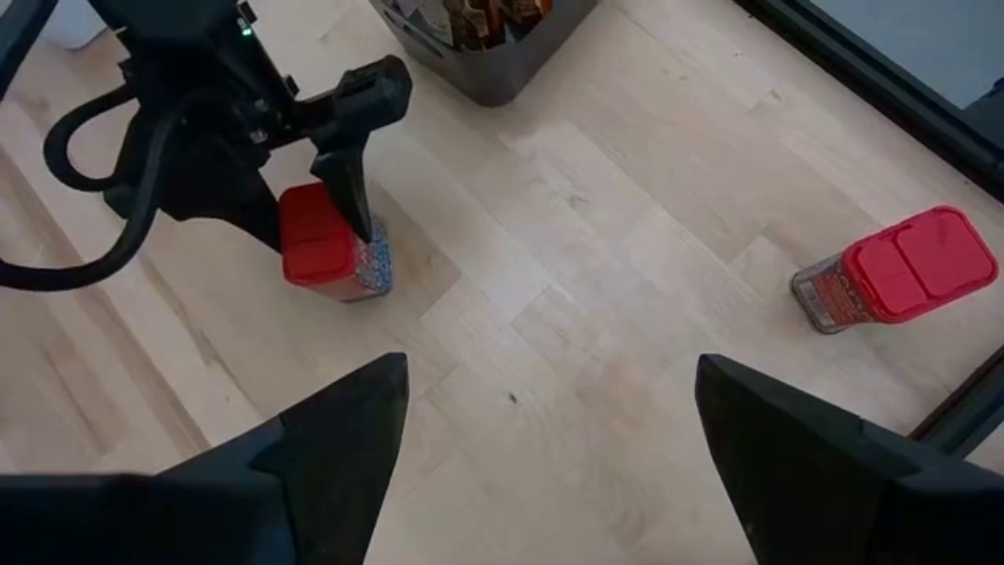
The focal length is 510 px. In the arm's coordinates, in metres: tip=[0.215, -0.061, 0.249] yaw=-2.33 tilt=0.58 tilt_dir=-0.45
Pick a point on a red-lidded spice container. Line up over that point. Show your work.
Red-lidded spice container: pixel (921, 264)
Where the gripper would land: (590, 380)
Gap right in the image ≈ 0.177 m
Gap up in the image ≈ 0.060 m
Image right, in the arm's axes = (cos(yaw), sin(yaw)) = (cos(-2.33), sin(-2.33)) = (-0.688, -0.725)
Image up, in the arm's axes = (-sin(yaw), cos(yaw)) = (0.725, -0.688)
Move = gap right × image right + gap up × image up = 0.177 × (-0.688, -0.725) + 0.060 × (0.725, -0.688) = (-0.078, -0.170) m
New position = tip + move = (0.215, -0.061) + (-0.078, -0.170) = (0.137, -0.231) m
Distance to move = √((-0.078)² + (-0.170)²) = 0.187 m
Lined up to begin with (within 0.02 m)? 0.187 ≥ 0.02, so no
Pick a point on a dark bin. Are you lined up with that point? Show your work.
Dark bin: pixel (490, 76)
Where the gripper would land: (590, 380)
Gap right in the image ≈ -0.062 m
Gap up in the image ≈ 0.210 m
Image right, in the arm's axes = (cos(yaw), sin(yaw)) = (cos(-2.33), sin(-2.33)) = (-0.688, -0.725)
Image up, in the arm's axes = (-sin(yaw), cos(yaw)) = (0.725, -0.688)
Move = gap right × image right + gap up × image up = -0.062 × (-0.688, -0.725) + 0.210 × (0.725, -0.688) = (0.195, -0.100) m
New position = tip + move = (0.215, -0.061) + (0.195, -0.100) = (0.410, -0.161) m
Distance to move = √(0.195² + (-0.100)²) = 0.219 m
Lined up (within 0.02 m)? 0.219 ≥ 0.02, so no
